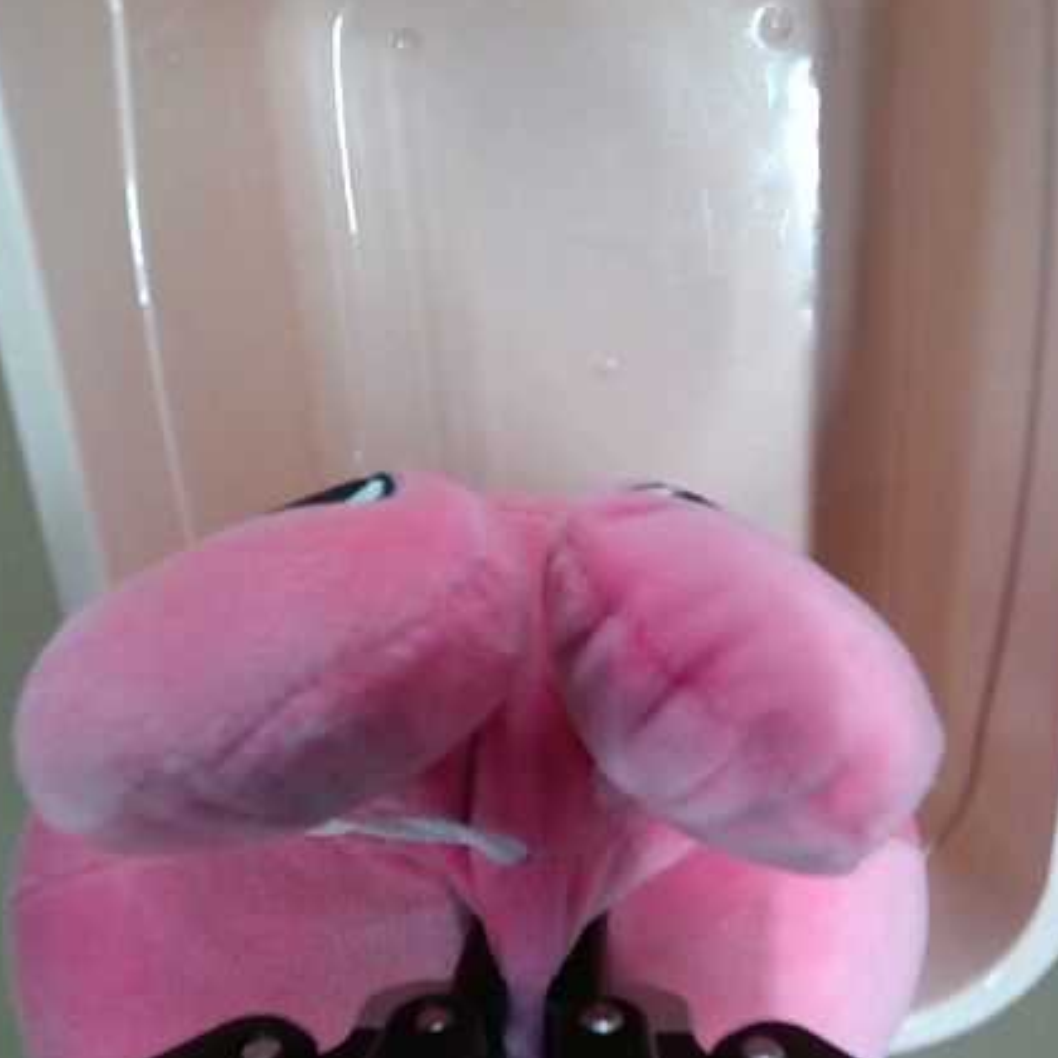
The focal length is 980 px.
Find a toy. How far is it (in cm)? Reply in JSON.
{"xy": [414, 706], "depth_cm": 12.2}
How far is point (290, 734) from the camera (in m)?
0.114
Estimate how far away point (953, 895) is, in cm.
26.6
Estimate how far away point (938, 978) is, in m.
0.249
